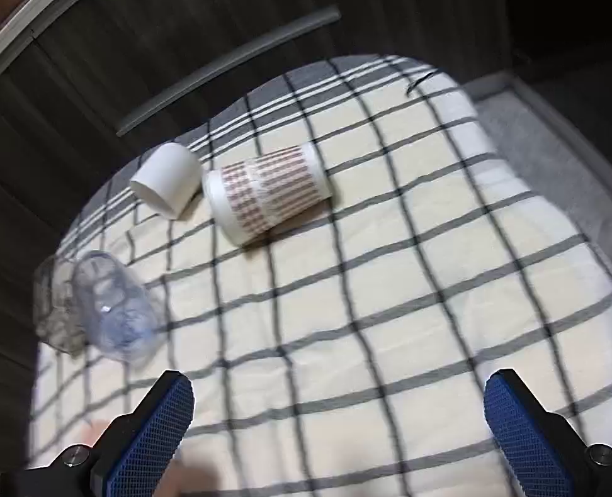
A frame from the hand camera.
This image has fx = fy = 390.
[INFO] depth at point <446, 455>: 19.2 cm
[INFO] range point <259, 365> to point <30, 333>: 84.4 cm
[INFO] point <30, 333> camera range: 78.2 cm
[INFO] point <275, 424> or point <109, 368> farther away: Point <109, 368>
